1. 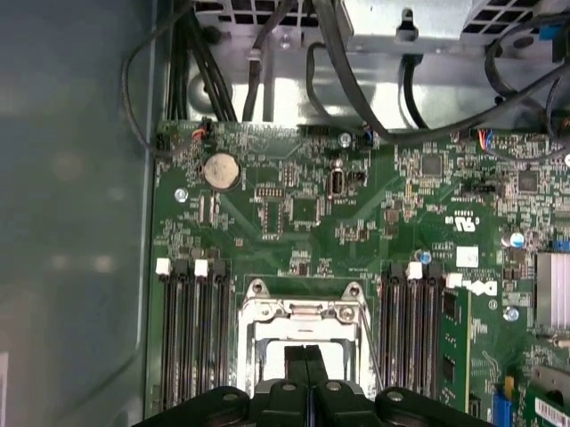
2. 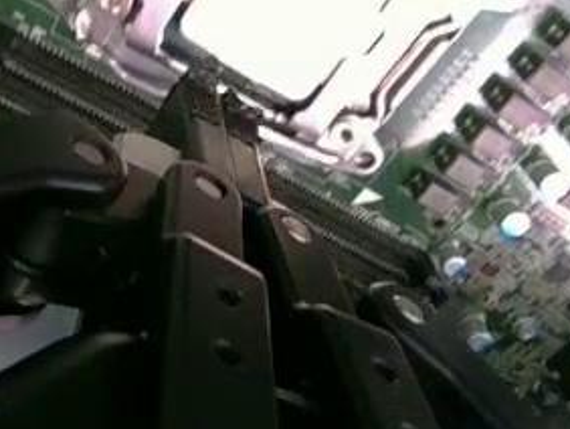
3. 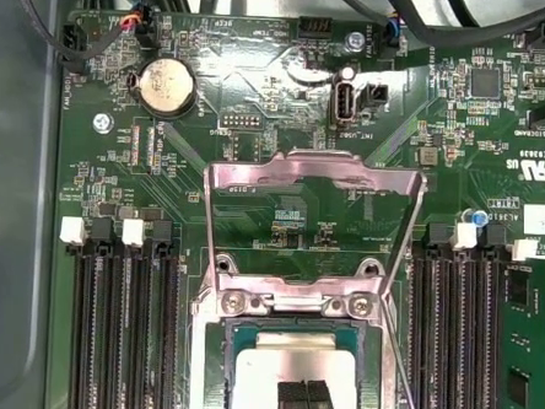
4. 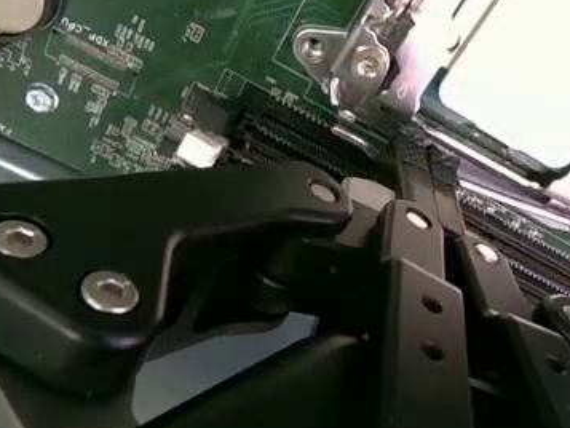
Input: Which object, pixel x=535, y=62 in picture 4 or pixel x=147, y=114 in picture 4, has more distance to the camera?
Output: Pixel x=147, y=114 in picture 4
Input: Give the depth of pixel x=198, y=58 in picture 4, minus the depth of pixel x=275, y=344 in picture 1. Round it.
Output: -4 cm
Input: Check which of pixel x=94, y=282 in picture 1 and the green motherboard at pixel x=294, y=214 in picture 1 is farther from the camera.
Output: The green motherboard at pixel x=294, y=214 in picture 1
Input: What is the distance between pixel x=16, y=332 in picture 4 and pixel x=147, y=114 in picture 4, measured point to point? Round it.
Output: ~10 cm
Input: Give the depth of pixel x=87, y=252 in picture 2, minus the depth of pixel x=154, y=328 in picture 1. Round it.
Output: -9 cm
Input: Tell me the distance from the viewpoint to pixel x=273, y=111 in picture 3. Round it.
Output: ~19 cm
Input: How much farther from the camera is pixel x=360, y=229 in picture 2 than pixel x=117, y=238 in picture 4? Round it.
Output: 15 cm
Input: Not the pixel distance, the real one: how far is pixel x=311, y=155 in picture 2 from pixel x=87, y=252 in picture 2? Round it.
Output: ~12 cm
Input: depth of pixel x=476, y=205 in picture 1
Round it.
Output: ~21 cm
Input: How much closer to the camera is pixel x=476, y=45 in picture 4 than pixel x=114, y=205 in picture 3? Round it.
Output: 5 cm
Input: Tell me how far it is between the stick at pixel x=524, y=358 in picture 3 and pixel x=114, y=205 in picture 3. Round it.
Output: ~15 cm
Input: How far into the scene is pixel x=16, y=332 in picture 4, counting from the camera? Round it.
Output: ~7 cm
